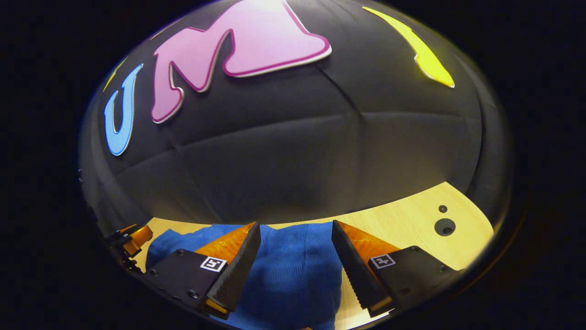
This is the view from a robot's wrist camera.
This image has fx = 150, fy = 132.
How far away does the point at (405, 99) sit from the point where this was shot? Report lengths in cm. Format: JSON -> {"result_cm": 14.8}
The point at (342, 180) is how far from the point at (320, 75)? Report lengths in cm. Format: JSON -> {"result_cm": 17.9}
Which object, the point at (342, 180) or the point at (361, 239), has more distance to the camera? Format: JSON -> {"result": "point at (342, 180)"}
